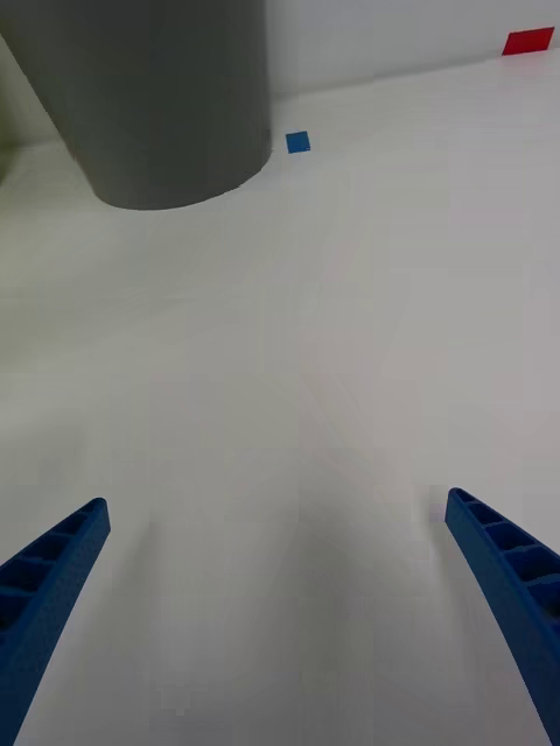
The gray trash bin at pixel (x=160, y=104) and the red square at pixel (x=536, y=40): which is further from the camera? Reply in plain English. Probably the red square.
